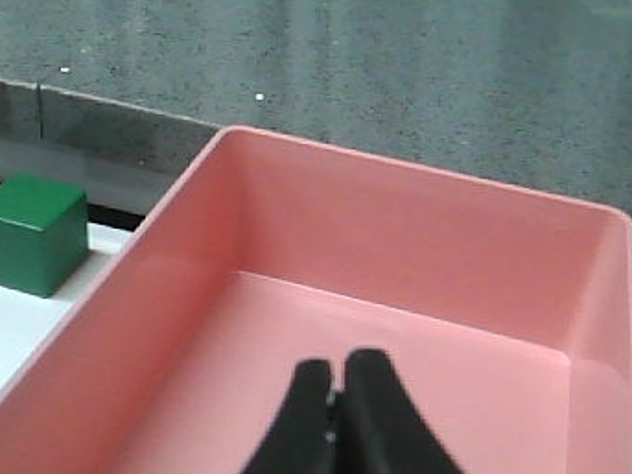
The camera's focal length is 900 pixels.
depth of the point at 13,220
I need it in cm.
Depth: 51.6 centimetres.

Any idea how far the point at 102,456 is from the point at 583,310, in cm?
It comes to 26.8 centimetres.

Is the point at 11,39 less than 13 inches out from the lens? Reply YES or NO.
NO.

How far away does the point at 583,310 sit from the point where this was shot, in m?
The camera is 0.510 metres from the point at 583,310.

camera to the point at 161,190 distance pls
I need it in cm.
About 57.9 centimetres from the camera.

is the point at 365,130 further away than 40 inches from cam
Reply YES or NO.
NO.

